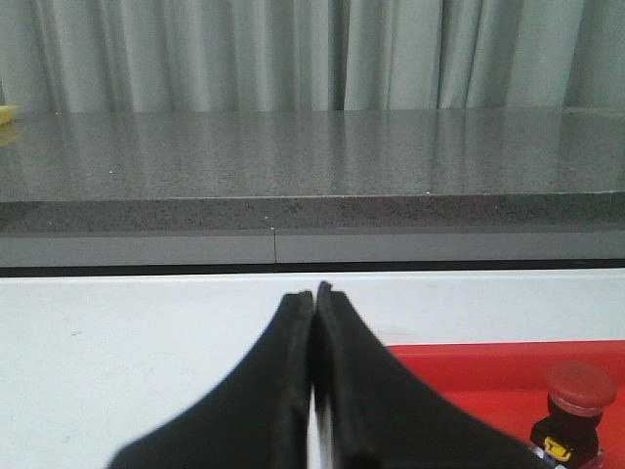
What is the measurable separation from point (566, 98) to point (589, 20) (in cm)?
17.7

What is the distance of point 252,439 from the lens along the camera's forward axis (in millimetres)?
63

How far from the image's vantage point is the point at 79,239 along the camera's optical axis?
1.857 ft

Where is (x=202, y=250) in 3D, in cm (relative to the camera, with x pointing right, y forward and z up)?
(-13.2, 57.3, -4.5)

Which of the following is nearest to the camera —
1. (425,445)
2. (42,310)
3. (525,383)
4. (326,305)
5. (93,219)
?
(425,445)

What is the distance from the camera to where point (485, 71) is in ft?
3.589

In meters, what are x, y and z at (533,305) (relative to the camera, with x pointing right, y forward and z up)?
(0.228, 0.499, -0.096)

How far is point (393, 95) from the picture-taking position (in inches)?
44.18

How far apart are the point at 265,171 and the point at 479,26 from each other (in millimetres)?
698

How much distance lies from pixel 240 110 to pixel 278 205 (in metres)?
0.672

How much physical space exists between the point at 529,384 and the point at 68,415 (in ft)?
1.167

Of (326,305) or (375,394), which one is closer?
(375,394)

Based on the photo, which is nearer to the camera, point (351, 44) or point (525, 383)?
point (525, 383)

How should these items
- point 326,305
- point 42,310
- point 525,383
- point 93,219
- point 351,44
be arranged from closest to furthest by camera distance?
point 326,305, point 525,383, point 42,310, point 93,219, point 351,44

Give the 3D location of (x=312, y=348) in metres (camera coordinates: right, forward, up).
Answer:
(0.000, 0.108, -0.030)

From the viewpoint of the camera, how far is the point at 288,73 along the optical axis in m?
1.133

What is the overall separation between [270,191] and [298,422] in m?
0.489

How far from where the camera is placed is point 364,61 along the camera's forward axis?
3.590 feet

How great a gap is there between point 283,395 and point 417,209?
0.482 metres

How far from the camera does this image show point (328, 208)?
541 millimetres

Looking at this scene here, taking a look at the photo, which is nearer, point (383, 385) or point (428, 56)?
point (383, 385)

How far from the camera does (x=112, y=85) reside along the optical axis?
115.3cm

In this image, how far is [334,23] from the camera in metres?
1.062
